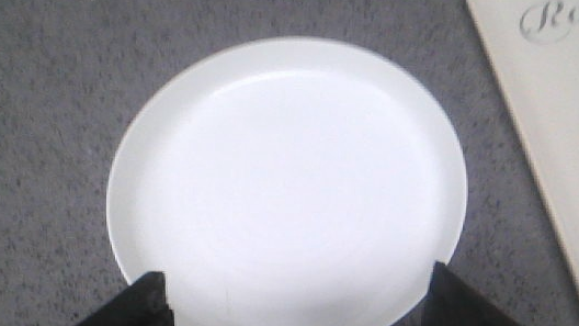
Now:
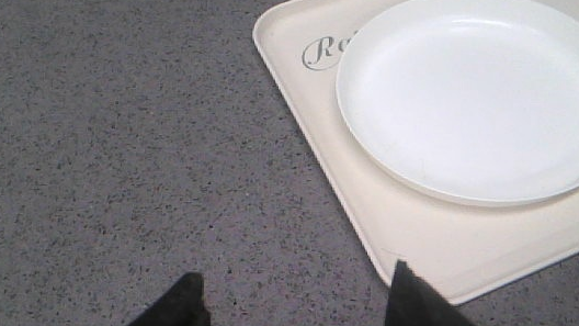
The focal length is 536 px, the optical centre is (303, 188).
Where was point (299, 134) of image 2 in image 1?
[505, 120]
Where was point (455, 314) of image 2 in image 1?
on the gripper
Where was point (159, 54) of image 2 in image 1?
out of view
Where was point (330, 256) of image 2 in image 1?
[527, 282]
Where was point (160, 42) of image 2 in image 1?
out of view
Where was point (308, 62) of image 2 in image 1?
[527, 29]
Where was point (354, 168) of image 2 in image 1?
[570, 178]
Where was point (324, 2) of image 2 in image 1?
out of view
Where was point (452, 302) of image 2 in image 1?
out of view
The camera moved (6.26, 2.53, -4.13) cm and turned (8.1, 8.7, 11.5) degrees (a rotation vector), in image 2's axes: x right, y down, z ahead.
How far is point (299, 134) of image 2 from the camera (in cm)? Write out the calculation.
Match in image 1: (505, 120)
Lens distortion: small
With the camera's turn undone = (505, 120) rotated by (-8.1, -8.7, -11.5) degrees = (406, 168)
Shift in x = 406 - 299 = 107 px
Pixels from centre = 406 - 303 = 103 px
Depth = (focal length * move right - pixels from centre * move ahead) / shift = (536 * 6.26 - 103 * (-4.13)) / 107 = (3355.36 - (-425.39)) / 107 = 3780.75 / 107 = 35.3 cm
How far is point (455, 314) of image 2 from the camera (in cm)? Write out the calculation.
Match in image 1: it moves with the camera, so can't triangulate
Depth: about 9.9 cm
